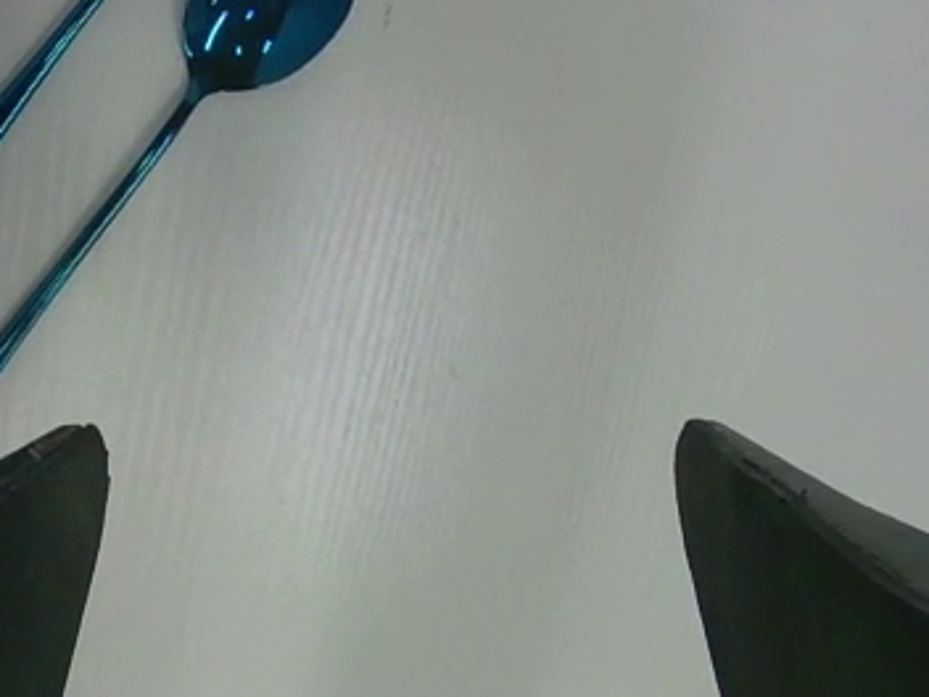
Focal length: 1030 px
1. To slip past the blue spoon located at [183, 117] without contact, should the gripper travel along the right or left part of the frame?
right
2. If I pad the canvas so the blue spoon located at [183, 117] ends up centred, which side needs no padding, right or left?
right
